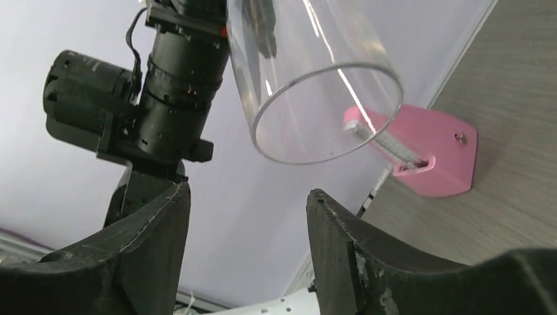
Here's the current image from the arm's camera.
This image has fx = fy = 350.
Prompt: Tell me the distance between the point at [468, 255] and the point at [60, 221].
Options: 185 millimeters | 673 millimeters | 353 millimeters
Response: 673 millimeters

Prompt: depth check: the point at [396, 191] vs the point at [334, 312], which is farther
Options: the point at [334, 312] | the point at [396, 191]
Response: the point at [396, 191]

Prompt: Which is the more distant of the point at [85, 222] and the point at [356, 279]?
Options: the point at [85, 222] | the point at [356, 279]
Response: the point at [85, 222]

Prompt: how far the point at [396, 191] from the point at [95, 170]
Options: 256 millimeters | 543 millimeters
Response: 543 millimeters

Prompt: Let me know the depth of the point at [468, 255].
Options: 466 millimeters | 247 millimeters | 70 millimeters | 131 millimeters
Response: 466 millimeters

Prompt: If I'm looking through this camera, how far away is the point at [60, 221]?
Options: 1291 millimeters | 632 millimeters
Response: 632 millimeters

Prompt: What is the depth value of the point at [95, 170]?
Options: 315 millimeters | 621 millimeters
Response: 621 millimeters

